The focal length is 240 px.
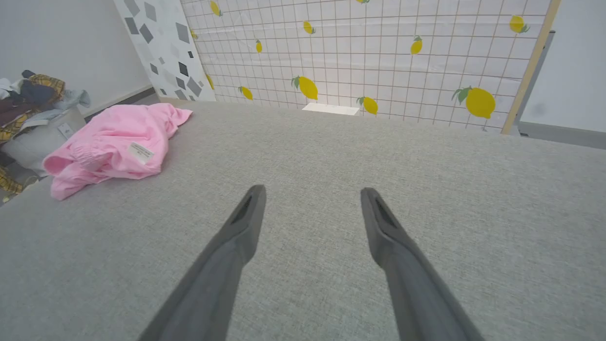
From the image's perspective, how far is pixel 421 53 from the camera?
0.699 metres

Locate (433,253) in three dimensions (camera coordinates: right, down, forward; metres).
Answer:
(0.096, 0.061, 0.176)

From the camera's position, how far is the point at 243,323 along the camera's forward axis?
0.159 meters

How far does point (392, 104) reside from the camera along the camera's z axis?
2.734 feet

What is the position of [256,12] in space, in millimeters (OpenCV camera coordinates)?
(-172, -579, 881)

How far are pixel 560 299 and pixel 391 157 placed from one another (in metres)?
0.176

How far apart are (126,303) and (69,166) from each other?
0.778ft

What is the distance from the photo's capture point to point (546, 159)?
24.8 centimetres

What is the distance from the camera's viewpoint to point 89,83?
5.008 feet

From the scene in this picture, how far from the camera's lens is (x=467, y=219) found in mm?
195

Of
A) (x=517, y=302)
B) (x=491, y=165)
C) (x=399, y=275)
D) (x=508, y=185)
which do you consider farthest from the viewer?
(x=491, y=165)

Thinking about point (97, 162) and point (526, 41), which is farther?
point (526, 41)

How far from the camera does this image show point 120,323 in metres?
0.173

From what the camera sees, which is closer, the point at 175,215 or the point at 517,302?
the point at 517,302

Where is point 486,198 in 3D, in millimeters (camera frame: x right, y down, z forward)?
(163, 25, 211)

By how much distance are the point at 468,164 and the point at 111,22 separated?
2.140m

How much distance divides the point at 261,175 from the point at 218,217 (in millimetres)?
68

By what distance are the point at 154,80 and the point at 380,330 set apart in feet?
5.682

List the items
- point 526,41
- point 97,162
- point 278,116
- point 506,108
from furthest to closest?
point 506,108 > point 526,41 > point 278,116 > point 97,162

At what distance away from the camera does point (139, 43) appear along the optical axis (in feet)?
4.251

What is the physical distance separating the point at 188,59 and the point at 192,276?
4.524 feet

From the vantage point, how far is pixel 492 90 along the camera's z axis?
662 millimetres

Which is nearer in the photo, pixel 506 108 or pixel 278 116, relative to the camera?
pixel 278 116
